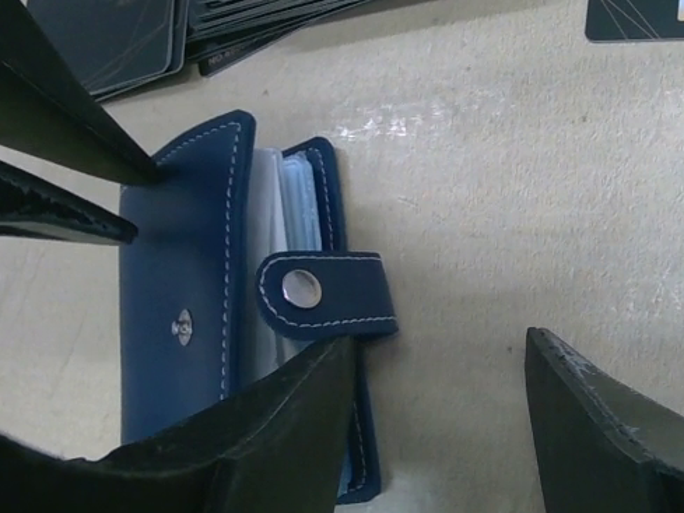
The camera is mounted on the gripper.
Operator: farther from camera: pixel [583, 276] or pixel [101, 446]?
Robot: pixel [101, 446]
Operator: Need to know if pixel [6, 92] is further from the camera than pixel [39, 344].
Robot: no
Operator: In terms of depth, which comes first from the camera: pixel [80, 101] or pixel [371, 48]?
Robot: pixel [80, 101]
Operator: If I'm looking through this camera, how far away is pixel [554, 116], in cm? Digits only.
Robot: 15.5
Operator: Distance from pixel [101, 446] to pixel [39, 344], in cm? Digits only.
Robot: 4.8
